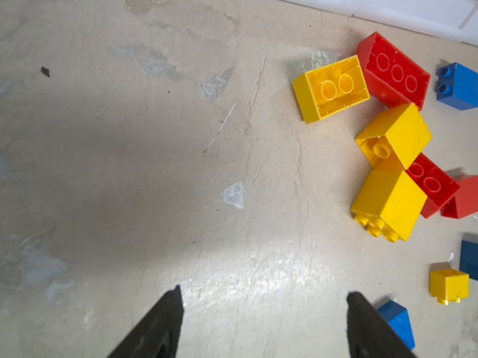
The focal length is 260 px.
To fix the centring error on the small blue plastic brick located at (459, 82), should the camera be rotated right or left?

Right

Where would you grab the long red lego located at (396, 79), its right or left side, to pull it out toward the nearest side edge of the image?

Right

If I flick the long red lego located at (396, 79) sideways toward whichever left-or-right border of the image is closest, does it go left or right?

Right

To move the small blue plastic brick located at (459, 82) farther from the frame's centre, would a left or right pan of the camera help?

Left

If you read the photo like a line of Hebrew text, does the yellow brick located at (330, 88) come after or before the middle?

Before

